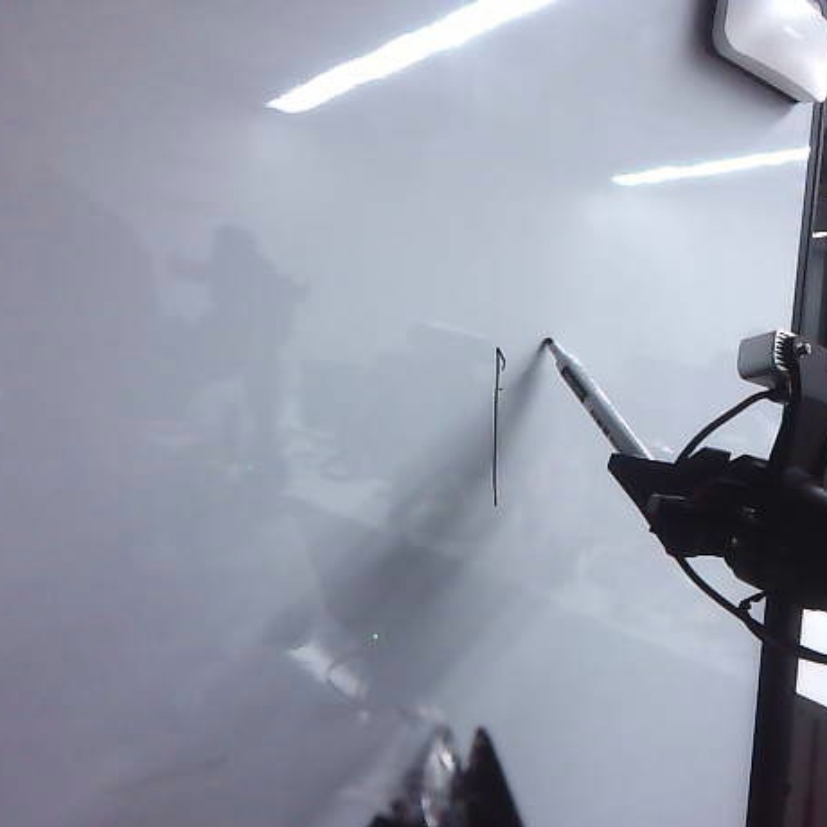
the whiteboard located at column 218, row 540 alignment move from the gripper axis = left by 6in; down by 6in
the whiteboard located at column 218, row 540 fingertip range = 14in
